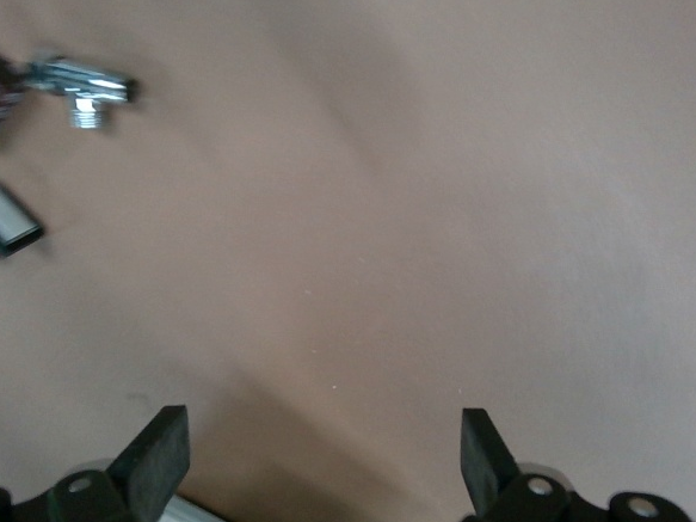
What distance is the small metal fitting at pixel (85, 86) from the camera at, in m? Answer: I'd estimate 0.272 m.
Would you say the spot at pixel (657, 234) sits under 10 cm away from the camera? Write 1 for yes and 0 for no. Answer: 0
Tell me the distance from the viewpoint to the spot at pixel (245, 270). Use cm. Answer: Approximately 32.9 cm.
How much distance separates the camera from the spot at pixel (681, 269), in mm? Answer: Close to 272 mm.
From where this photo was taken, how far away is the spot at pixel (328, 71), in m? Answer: Estimated at 0.260 m.
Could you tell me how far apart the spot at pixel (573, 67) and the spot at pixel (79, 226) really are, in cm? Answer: About 33.9 cm, straight-line.
